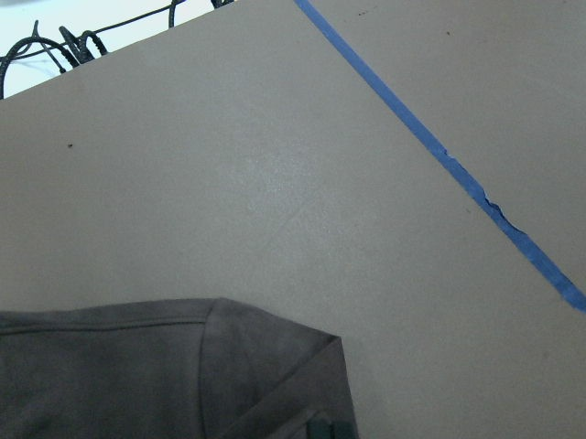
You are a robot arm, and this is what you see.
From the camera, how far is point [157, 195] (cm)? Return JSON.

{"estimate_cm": 28.1}

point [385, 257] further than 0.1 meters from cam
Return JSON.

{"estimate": true}

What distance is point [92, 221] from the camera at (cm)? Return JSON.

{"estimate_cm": 27.5}

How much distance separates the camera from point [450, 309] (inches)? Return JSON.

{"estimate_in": 9.0}

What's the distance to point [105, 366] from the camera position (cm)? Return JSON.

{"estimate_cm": 22.6}

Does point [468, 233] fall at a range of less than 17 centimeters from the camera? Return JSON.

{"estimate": false}

